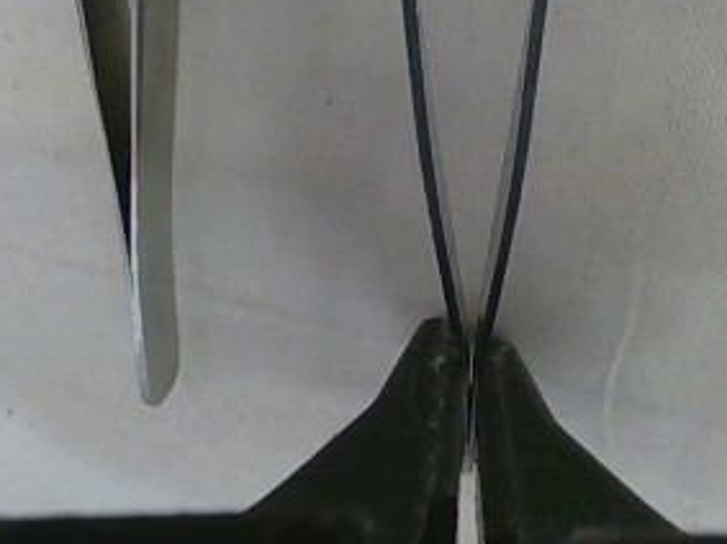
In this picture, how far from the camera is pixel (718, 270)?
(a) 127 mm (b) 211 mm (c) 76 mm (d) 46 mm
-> a
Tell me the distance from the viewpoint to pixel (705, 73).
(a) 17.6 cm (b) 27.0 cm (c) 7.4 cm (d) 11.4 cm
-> d
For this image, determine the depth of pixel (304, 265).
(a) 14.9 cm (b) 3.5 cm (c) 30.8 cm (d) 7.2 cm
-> a
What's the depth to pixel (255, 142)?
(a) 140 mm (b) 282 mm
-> a
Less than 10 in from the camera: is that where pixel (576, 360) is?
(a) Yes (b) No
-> a
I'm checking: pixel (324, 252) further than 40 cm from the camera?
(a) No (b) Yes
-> a
